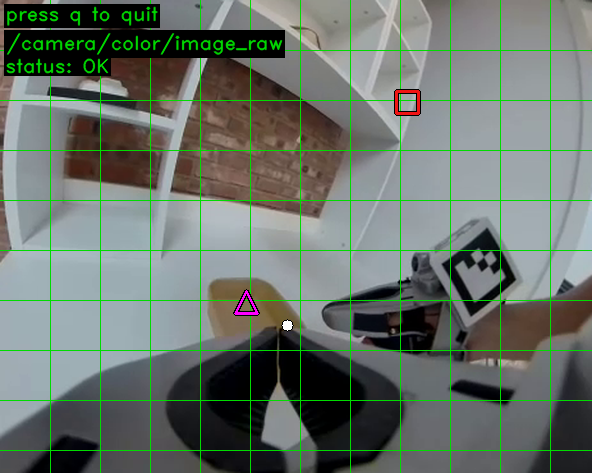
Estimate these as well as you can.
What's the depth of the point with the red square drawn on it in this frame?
~0.632 meters
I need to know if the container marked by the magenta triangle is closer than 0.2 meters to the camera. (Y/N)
N
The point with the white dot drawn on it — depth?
~0.285 meters
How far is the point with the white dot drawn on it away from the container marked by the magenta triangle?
~0.084 meters
